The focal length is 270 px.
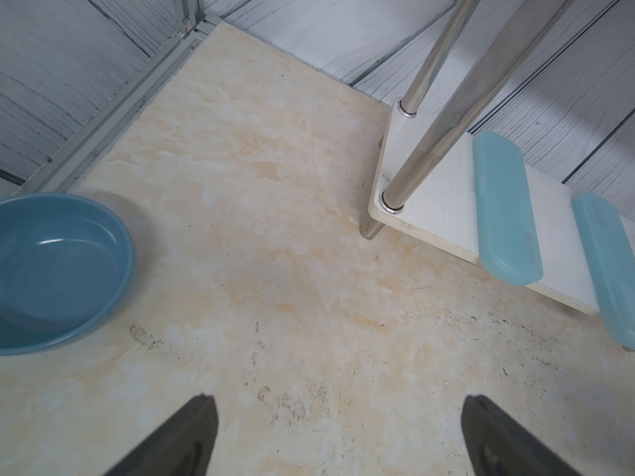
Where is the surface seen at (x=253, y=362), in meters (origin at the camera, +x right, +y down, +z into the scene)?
(-0.059, 0.109, 0.246)

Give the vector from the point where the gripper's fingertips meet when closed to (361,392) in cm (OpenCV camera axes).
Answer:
(3.9, 9.0, 16.6)

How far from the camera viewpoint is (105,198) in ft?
0.908

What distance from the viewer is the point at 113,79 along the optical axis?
14.42 inches

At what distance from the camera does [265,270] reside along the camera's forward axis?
28.7 cm

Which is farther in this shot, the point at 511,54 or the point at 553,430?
the point at 553,430

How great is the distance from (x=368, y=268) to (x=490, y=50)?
0.216 m

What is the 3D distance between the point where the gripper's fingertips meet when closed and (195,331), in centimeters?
19.3

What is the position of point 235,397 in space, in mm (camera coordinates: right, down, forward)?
(-71, 131, 231)

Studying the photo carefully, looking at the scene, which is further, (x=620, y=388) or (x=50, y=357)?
(x=620, y=388)

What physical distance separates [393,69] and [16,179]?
0.498 meters

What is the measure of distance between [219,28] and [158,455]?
51.5 centimetres

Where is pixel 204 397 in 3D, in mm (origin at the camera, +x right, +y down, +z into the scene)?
(-39, 52, 91)

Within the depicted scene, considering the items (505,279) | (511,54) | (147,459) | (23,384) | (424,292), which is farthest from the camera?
(424,292)

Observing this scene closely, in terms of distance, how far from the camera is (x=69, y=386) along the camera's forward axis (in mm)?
208

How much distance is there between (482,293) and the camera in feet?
1.159

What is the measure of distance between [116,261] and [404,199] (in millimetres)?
277

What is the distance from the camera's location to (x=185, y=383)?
0.742 feet

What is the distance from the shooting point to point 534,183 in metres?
0.384

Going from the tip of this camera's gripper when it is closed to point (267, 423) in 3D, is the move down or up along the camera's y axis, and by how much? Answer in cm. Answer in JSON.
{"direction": "down", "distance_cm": 9.6}

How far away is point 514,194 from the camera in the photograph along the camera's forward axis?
0.330 metres

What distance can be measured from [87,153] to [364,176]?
0.321 m

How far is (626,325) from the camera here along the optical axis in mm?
287

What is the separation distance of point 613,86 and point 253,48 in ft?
1.776

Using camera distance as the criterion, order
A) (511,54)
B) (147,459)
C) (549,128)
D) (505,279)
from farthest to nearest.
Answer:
(549,128) → (505,279) → (511,54) → (147,459)

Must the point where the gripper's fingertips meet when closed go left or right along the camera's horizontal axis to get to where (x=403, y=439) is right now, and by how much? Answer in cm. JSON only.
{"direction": "right", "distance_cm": 7.9}

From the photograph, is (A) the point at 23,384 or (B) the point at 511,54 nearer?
(B) the point at 511,54
